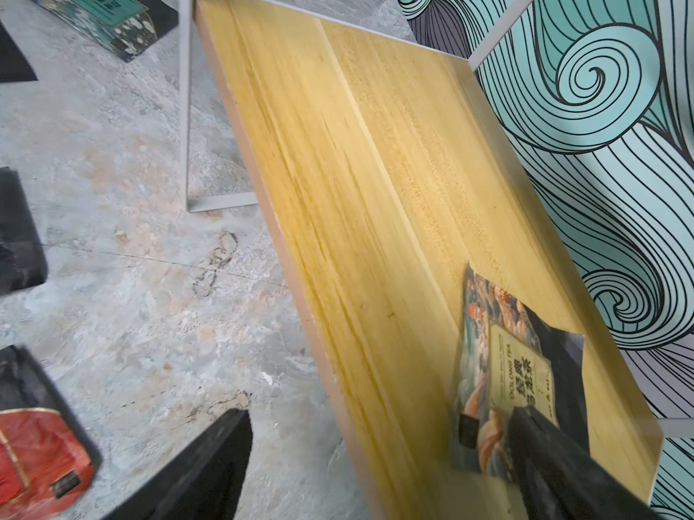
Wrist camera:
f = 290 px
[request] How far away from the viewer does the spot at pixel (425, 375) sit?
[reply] It's 10.7 cm away.
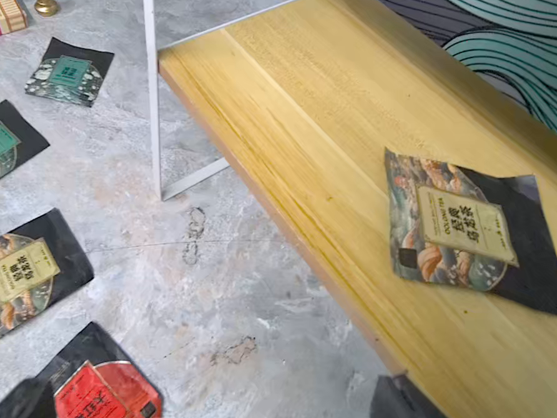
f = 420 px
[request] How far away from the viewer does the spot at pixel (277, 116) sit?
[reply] It's 25.5 cm away.
